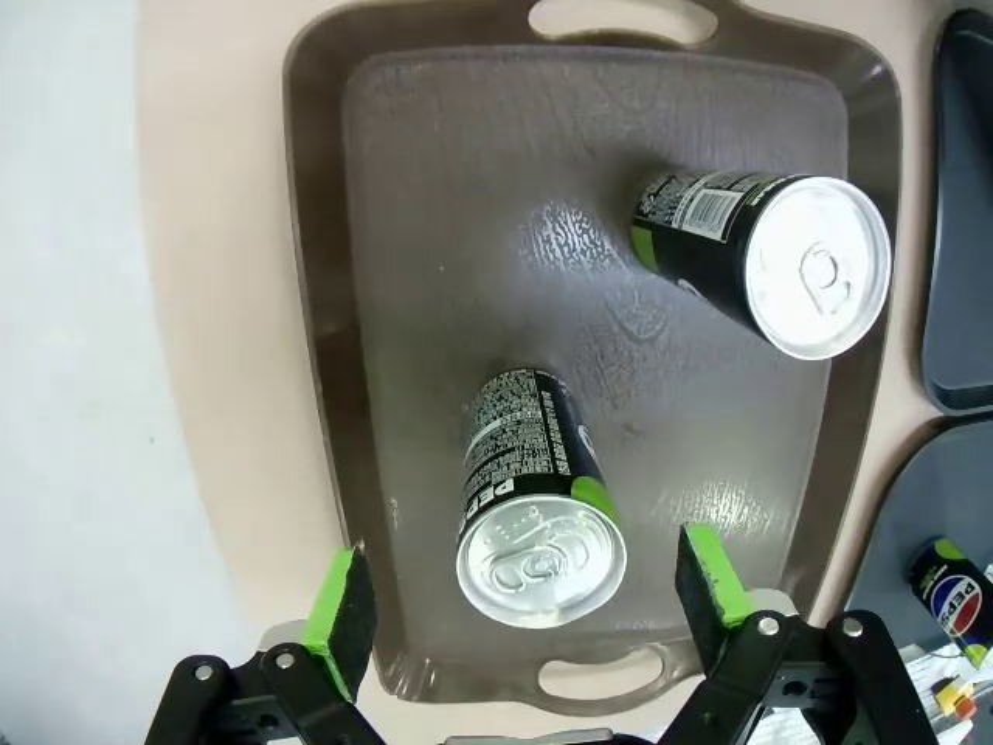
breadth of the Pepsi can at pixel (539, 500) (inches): 1.9
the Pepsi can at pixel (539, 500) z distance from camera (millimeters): 155
